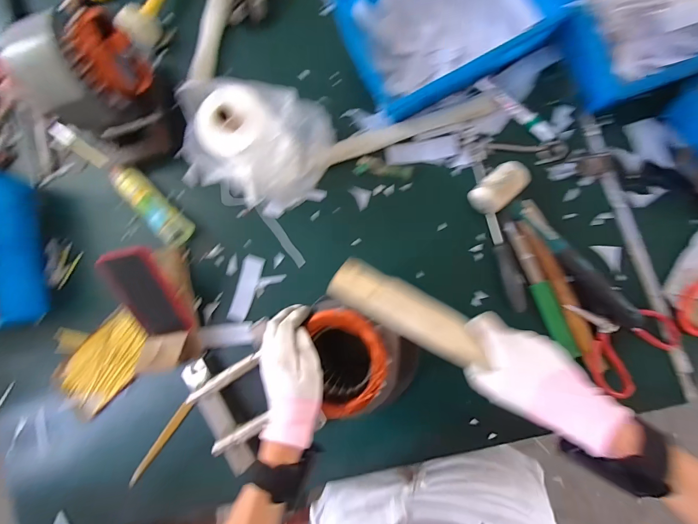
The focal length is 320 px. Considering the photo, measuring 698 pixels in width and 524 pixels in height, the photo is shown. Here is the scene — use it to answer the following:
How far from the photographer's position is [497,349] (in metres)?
0.343

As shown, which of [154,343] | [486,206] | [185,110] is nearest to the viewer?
[185,110]

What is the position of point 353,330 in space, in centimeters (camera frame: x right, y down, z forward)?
(0.6, 8.6, 40.1)

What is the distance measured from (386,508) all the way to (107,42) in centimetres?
77.5

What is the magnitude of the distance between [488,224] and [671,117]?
278 millimetres

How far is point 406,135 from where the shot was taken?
53.1 cm

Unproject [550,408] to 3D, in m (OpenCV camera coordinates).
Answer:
(0.192, 0.140, 0.306)

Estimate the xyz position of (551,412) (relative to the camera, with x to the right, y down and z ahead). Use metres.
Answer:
(0.193, 0.143, 0.305)

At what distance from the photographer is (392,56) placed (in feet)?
1.629

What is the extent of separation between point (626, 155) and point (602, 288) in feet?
0.673

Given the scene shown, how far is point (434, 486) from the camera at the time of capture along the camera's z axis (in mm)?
492

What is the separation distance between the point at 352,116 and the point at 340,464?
57.6cm

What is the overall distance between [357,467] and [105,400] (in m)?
0.471

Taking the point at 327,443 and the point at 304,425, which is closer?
the point at 304,425

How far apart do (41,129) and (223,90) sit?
48.1 centimetres

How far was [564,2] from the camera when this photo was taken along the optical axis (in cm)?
41.4

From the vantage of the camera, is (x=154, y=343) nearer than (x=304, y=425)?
No

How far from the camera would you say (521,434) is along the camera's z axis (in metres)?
0.481

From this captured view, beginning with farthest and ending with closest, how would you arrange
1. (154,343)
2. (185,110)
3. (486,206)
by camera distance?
(154,343), (486,206), (185,110)

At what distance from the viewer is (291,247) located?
56.0 cm

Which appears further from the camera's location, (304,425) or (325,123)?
(325,123)

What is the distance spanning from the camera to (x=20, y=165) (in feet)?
2.084

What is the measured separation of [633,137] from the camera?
49.3 cm
